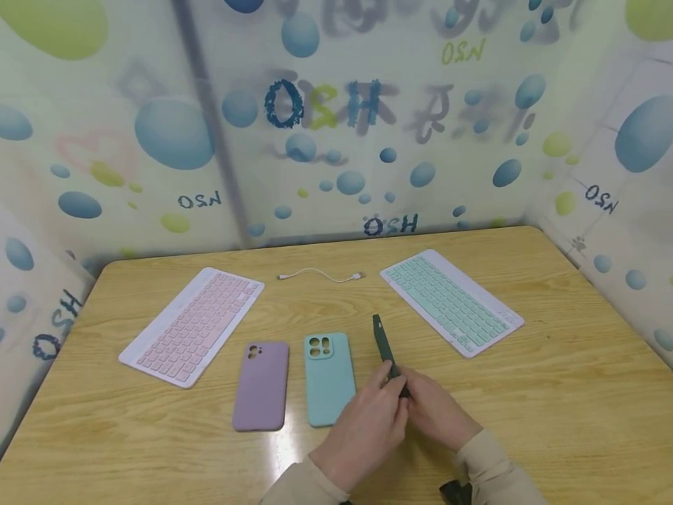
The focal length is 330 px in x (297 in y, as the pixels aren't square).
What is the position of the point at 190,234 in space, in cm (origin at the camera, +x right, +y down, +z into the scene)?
(-30.8, -4.1, 69.6)

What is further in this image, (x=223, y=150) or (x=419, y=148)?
(x=419, y=148)

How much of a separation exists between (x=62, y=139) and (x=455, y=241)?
0.782m

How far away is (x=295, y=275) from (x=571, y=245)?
1.933 feet

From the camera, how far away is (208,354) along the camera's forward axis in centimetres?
55.1

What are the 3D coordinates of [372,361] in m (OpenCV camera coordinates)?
(0.059, 0.198, 0.547)

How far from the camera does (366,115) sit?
23.06 inches

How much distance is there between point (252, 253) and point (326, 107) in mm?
373

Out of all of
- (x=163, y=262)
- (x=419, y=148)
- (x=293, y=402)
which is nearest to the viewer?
(x=293, y=402)

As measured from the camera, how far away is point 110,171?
568 mm

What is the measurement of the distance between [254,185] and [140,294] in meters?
0.324

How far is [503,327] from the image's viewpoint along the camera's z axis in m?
0.587

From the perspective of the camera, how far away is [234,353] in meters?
0.550

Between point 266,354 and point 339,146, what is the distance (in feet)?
1.421

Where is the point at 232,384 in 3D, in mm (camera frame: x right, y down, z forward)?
(-161, 226, 512)

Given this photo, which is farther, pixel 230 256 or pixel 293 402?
pixel 230 256

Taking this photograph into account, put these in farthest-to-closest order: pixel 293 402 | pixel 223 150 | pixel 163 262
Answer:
pixel 163 262 > pixel 223 150 > pixel 293 402

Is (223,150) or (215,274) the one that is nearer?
(223,150)

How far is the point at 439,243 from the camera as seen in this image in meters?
0.781

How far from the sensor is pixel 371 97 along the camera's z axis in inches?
22.30

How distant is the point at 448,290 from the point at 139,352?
565 mm

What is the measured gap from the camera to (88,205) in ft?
2.006

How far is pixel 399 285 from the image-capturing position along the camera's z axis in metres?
0.661
